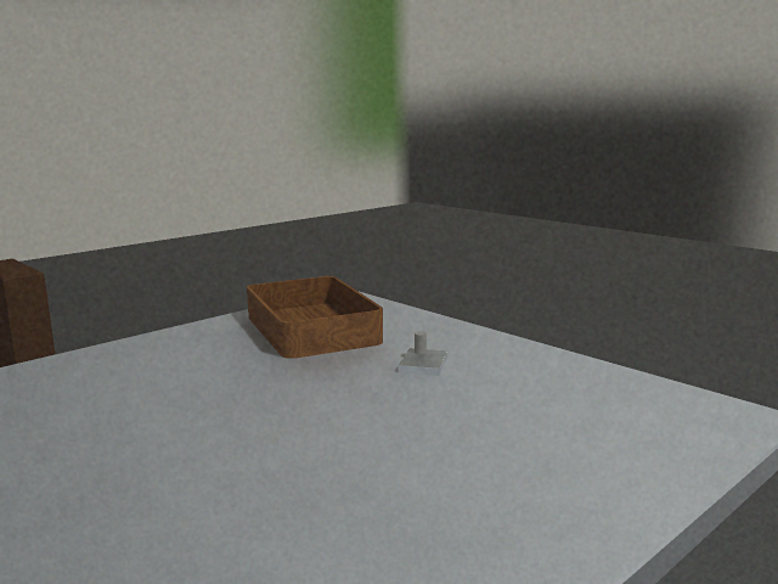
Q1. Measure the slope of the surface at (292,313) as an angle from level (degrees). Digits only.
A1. 1

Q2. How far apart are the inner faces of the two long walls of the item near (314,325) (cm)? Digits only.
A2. 12.8

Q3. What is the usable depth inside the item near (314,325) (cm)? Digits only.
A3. 4.2

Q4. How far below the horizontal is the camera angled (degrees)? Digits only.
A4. 15

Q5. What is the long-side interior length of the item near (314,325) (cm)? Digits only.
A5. 19.6

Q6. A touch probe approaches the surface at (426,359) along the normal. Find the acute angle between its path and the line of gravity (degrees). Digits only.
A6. 2

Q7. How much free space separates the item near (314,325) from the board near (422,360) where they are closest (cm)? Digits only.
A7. 5.3

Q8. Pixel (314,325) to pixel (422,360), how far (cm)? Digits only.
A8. 14.2

